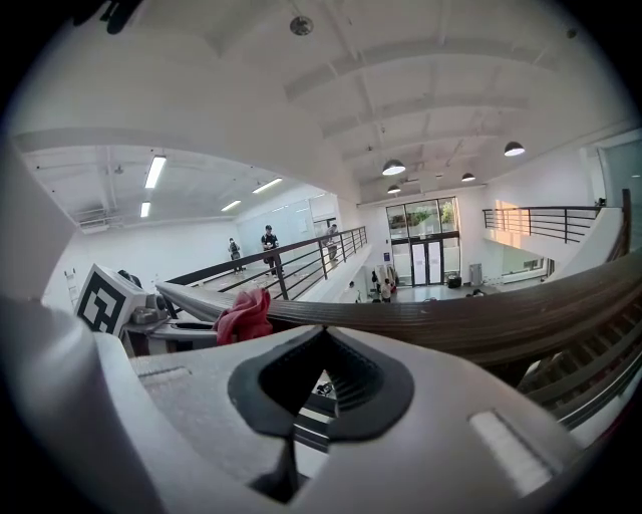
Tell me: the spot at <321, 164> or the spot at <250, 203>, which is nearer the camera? The spot at <321, 164>.
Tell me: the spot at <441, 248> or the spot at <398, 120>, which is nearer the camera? The spot at <398, 120>.
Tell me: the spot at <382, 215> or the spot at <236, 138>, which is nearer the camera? The spot at <236, 138>.
